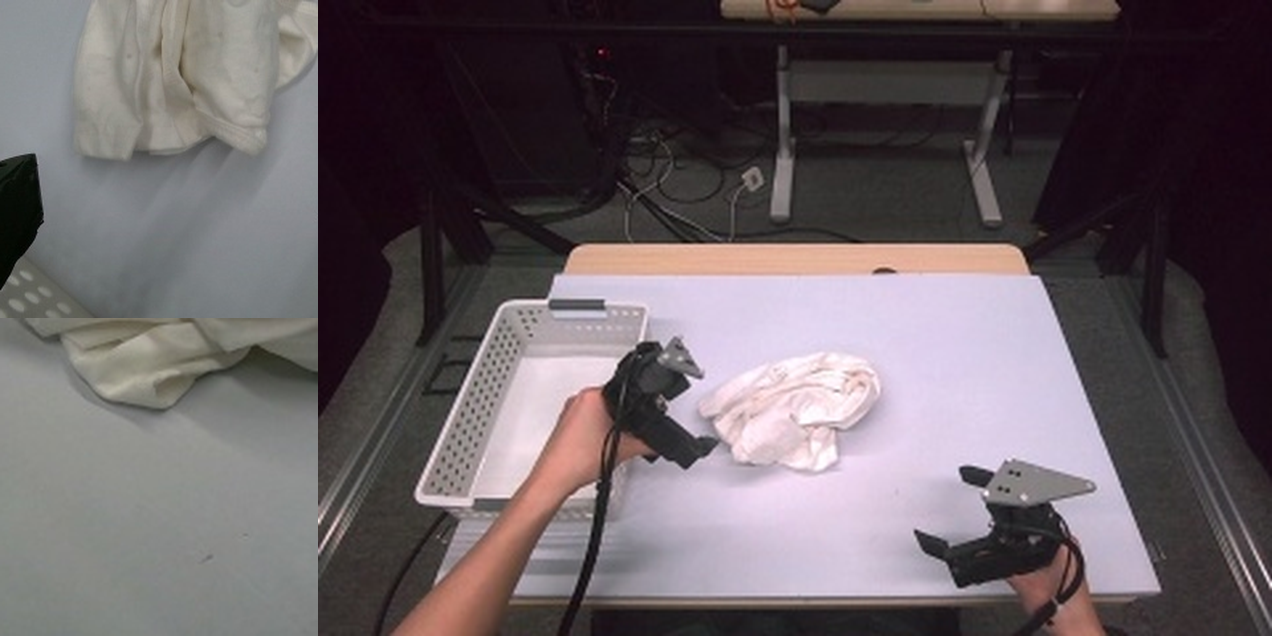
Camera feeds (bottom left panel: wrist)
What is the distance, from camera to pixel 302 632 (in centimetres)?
16.6

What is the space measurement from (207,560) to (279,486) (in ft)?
0.158

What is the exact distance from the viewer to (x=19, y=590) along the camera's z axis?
0.175 metres

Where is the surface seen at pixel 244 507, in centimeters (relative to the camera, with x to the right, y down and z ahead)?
(3.4, 1.2, 20.2)

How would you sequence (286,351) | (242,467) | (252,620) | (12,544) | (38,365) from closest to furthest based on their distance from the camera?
(252,620), (12,544), (242,467), (286,351), (38,365)

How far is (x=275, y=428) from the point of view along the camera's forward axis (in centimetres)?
23.4

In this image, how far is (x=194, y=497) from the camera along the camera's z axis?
205mm

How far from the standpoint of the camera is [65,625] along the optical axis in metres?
0.166

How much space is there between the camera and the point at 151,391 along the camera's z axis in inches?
9.43

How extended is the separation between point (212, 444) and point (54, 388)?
86 millimetres

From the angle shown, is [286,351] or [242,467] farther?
[286,351]

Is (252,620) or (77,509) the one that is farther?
(77,509)

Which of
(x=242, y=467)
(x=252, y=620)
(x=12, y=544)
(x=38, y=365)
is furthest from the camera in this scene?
(x=38, y=365)

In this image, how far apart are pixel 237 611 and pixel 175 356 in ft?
0.429

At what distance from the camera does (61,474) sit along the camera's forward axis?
0.702 ft

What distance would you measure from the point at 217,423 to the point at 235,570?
0.079 m

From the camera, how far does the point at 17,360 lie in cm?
27.1

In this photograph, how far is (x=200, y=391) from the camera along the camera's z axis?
0.253 m

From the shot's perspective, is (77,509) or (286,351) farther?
(286,351)

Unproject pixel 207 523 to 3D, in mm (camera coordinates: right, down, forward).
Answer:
(19, 18, 197)

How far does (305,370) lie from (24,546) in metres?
0.167

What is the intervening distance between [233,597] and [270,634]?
0.058ft

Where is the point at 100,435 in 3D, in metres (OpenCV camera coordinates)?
(-0.027, -0.019, 0.230)
